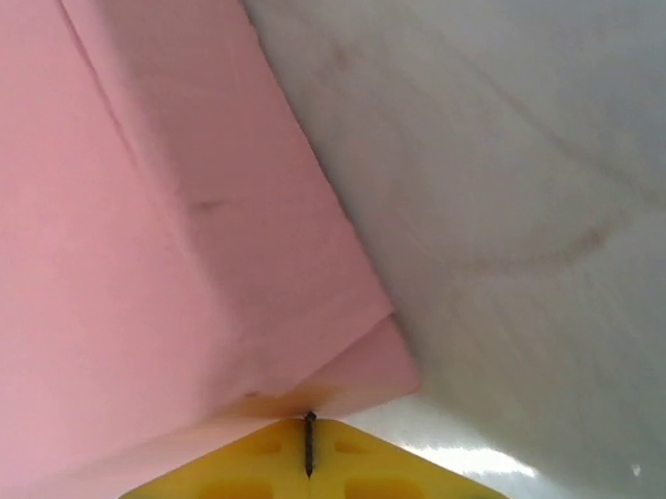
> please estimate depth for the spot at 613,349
Roughly 8.4 cm
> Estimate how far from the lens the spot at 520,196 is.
Roughly 8.6 cm
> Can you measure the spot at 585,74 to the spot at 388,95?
Roughly 3.2 cm
